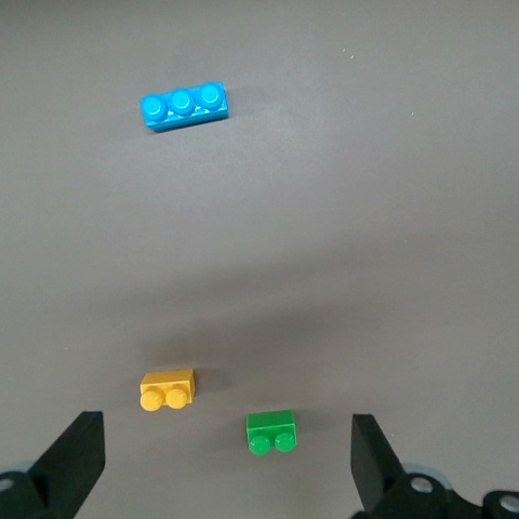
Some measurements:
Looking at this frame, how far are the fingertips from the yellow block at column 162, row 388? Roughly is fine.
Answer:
38 cm
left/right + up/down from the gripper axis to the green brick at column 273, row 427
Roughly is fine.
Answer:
3 cm right and 18 cm down
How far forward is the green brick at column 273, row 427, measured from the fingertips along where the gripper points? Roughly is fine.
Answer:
36 cm
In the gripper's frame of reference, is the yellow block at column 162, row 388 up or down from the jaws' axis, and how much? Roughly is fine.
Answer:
12 cm down
